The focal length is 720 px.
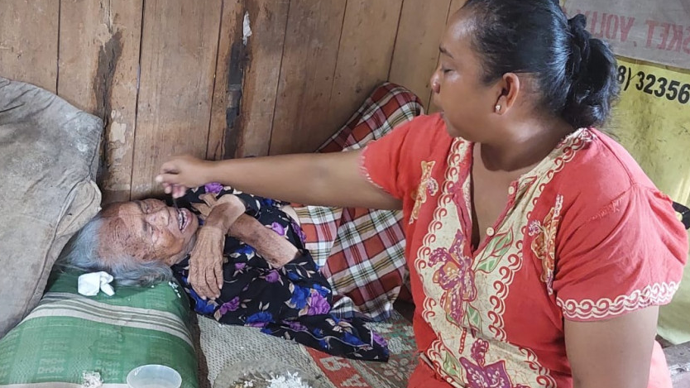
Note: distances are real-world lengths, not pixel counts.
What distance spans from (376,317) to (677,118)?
1129mm

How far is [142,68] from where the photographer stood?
2164 mm

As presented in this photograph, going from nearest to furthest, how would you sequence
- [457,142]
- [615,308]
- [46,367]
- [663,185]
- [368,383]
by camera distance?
[615,308] < [457,142] < [46,367] < [368,383] < [663,185]

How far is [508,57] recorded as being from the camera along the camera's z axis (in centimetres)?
112

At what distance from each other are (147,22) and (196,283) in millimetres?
798

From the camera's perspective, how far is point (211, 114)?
7.73ft

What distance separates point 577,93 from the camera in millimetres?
1173

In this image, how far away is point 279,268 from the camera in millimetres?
2286

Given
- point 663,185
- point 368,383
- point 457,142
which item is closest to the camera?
point 457,142

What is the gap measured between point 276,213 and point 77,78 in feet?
2.44

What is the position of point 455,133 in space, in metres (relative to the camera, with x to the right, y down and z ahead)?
(0.18, -0.10, 1.23)

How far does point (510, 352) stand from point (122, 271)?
4.20 feet

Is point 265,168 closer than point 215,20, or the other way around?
point 265,168

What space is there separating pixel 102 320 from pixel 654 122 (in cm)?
182

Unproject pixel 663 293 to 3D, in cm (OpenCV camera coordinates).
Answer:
(46, 14, 108)

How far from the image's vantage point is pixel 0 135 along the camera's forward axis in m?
1.85

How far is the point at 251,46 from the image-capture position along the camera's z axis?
2.34 m

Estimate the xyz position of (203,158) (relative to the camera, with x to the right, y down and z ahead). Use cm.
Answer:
(-48, -12, 242)

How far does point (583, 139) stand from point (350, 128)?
1445 mm

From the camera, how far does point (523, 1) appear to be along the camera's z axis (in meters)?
1.13

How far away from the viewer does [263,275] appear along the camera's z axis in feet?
7.41

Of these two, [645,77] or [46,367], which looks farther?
[645,77]

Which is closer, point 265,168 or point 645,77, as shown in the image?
point 265,168
